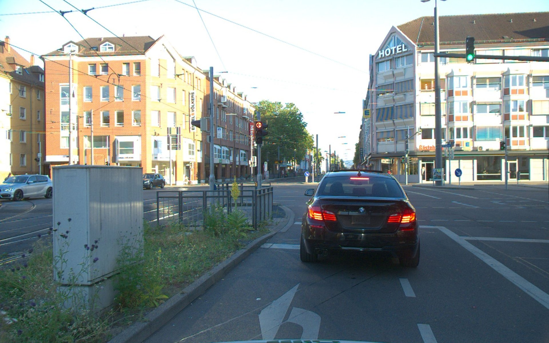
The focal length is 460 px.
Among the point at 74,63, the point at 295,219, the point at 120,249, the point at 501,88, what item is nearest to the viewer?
the point at 120,249

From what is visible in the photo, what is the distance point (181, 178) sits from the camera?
215 ft

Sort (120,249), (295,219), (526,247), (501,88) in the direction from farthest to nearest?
1. (501,88)
2. (295,219)
3. (526,247)
4. (120,249)

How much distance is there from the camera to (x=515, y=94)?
188 feet

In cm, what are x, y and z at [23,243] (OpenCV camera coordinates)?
(-576, 161, 1038)

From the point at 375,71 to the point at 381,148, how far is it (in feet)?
33.1

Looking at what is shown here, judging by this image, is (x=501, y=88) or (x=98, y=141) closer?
(x=501, y=88)

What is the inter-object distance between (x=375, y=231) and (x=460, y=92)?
5651 centimetres

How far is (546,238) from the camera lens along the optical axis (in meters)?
10.8

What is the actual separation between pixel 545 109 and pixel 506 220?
50.4 metres

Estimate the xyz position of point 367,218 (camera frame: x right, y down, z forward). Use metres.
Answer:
(1.26, 0.68, 6.59)

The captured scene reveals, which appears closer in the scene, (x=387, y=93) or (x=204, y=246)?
(x=204, y=246)

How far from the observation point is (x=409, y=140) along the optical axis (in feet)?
194

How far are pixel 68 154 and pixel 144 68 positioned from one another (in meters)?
15.0

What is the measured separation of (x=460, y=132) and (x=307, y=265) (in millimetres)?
56302

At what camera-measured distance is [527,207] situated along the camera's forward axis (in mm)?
19050

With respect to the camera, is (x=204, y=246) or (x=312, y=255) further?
(x=204, y=246)

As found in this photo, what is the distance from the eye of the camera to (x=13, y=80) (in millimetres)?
66011

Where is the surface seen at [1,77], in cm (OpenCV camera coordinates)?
(-3834, -1199, 6364)

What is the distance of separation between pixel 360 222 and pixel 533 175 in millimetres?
59259

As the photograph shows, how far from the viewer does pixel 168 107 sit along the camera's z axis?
6439 centimetres

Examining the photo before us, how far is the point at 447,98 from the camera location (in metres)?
58.3

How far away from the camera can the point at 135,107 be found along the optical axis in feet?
205
